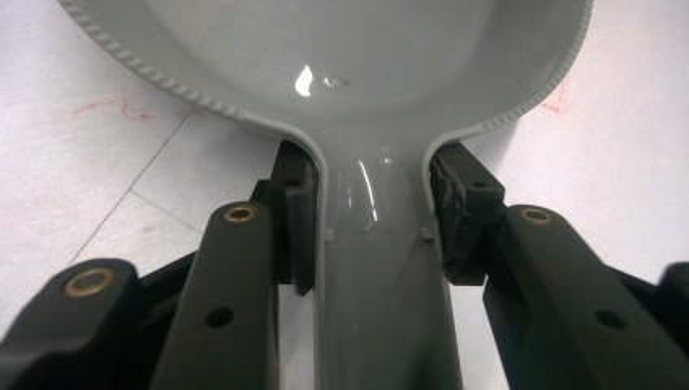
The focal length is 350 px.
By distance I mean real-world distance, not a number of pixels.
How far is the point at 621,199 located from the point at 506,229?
0.10 metres

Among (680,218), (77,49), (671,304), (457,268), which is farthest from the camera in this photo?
(680,218)

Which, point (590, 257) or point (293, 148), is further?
point (293, 148)

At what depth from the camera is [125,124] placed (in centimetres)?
10.7

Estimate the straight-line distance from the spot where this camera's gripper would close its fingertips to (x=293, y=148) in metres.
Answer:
0.02

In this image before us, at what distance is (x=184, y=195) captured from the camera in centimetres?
10.7

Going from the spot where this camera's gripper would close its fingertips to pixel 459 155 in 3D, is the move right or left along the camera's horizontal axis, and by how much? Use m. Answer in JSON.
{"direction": "right", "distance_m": 0.025}

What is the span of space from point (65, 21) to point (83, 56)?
1.3cm

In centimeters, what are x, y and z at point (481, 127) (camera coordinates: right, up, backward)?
(3.9, 1.9, -10.0)

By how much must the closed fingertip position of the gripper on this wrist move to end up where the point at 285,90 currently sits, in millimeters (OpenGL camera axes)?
(-23, 28, -2)

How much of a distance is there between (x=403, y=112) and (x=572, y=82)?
9.0 cm

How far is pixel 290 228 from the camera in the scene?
0.08m

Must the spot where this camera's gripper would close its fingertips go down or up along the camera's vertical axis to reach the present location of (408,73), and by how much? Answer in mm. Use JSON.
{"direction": "up", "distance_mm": 37}

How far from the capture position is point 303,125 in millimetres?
99

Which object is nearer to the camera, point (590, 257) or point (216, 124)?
point (590, 257)

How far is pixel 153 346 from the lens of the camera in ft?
0.21

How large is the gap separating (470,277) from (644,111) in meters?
0.14

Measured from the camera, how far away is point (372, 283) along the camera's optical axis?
3.23 inches

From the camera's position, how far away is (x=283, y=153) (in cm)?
9.1

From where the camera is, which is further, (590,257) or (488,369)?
(488,369)

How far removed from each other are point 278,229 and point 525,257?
5.1 cm

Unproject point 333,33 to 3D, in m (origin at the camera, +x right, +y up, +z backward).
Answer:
(-0.004, 0.054, -0.118)

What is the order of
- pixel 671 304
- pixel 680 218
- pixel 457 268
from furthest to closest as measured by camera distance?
pixel 680 218
pixel 457 268
pixel 671 304

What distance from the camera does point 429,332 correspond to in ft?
0.26

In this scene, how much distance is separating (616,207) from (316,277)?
132 millimetres

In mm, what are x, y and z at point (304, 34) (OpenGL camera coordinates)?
(-13, 52, -115)

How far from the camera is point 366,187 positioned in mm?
92
